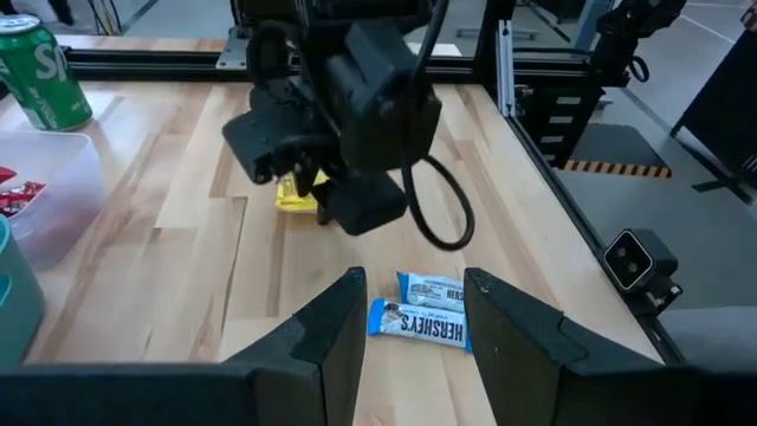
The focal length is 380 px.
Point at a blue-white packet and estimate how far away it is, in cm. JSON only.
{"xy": [421, 323], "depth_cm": 31.6}
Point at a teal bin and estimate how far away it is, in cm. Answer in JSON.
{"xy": [21, 299], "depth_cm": 27.6}
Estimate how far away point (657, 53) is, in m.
2.816
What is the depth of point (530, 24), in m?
3.232
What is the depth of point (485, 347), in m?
0.089
